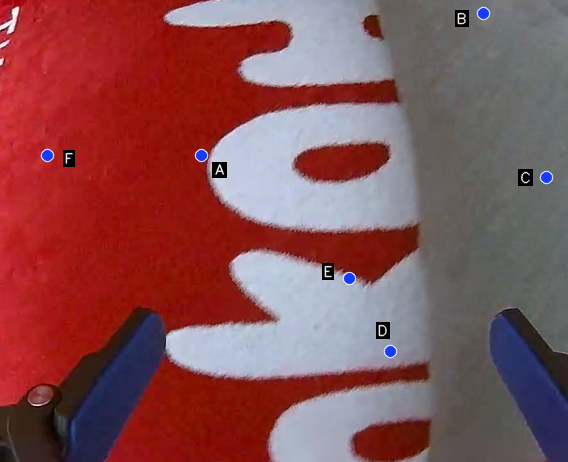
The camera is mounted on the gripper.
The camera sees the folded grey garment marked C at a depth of 5.3 inches.
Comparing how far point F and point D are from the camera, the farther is point F.
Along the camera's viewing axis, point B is 5.7 inches out.
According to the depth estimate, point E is 6.8 inches from the camera.
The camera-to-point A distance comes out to 7.6 inches.
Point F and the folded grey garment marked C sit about 10.3 inches from each other.
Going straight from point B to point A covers 6.0 inches.
